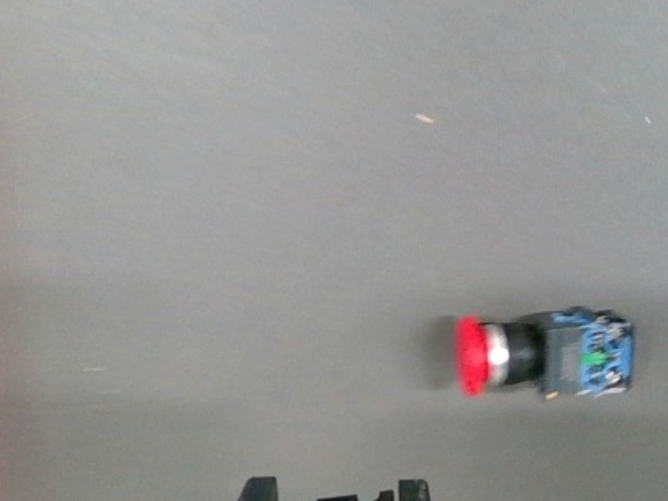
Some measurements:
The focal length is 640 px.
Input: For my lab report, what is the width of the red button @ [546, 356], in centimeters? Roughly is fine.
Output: The width across the red button @ [546, 356] works out to 4 centimeters.
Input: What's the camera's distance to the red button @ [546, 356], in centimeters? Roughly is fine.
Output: The camera sees the red button @ [546, 356] at a depth of 29 centimeters.
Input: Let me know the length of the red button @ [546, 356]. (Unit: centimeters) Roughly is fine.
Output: The actual length of the red button @ [546, 356] is close to 8 centimeters.
